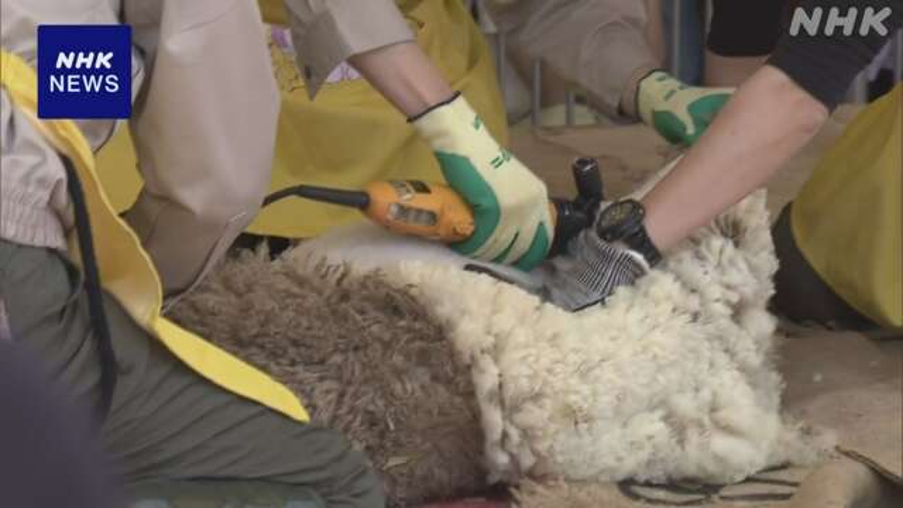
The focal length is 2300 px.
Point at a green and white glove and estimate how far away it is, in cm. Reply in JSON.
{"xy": [490, 186], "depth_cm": 231.9}
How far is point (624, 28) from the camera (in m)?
2.875
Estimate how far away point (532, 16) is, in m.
2.944
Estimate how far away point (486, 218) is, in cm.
232.7
